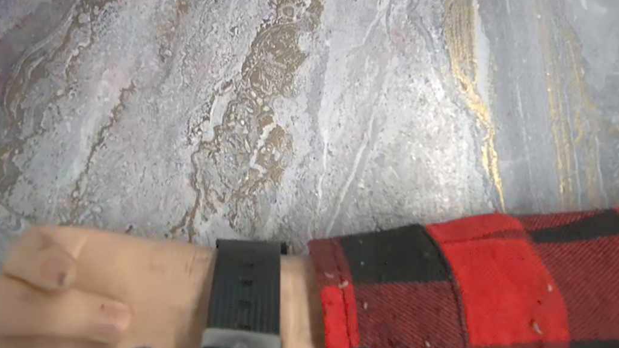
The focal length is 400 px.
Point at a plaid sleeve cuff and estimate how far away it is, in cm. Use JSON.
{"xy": [388, 293], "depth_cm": 12.0}
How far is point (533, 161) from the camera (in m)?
0.18
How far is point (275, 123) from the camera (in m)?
0.19
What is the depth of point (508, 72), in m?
0.19
